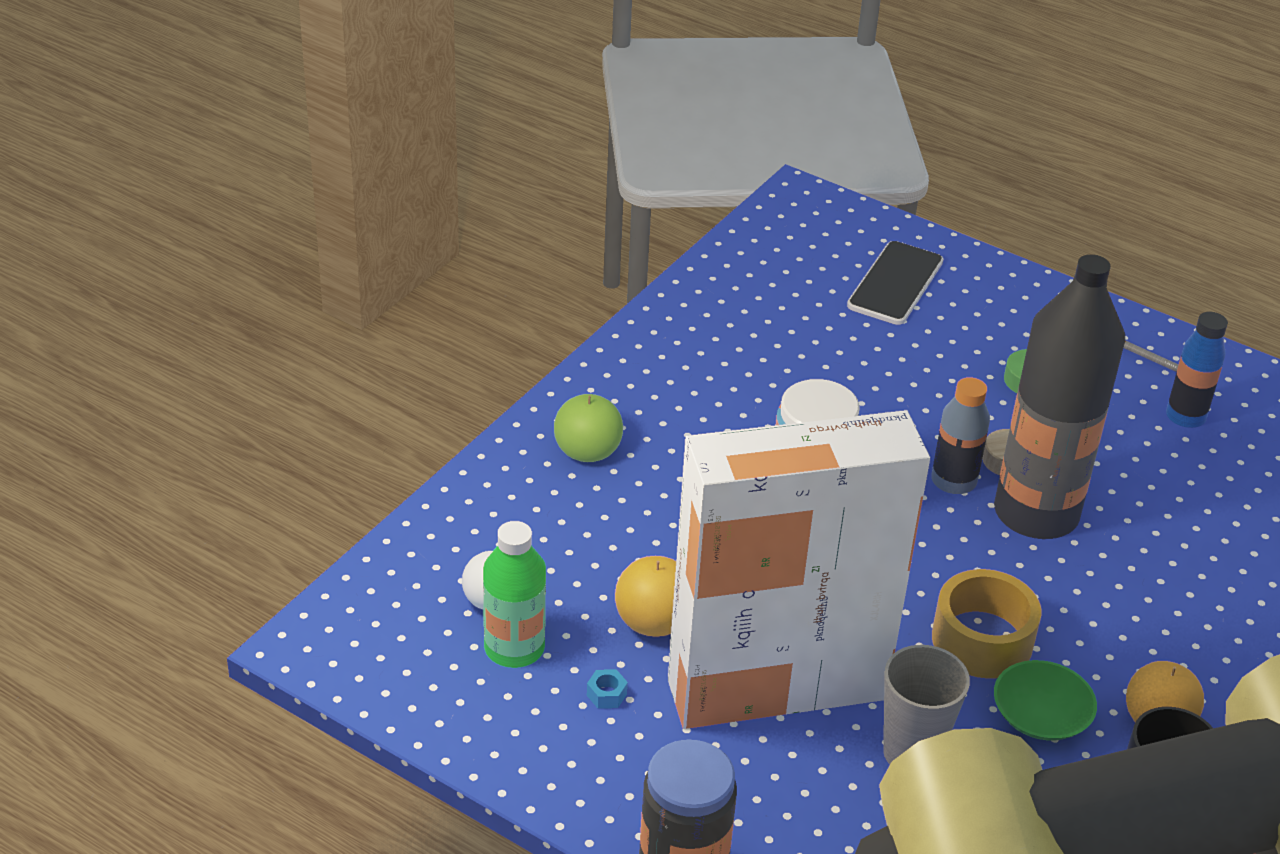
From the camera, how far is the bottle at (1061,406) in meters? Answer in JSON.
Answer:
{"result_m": 1.94}
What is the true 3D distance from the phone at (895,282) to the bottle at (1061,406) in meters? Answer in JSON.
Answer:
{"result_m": 0.45}
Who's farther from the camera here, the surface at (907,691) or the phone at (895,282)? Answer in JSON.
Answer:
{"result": "phone at (895,282)"}
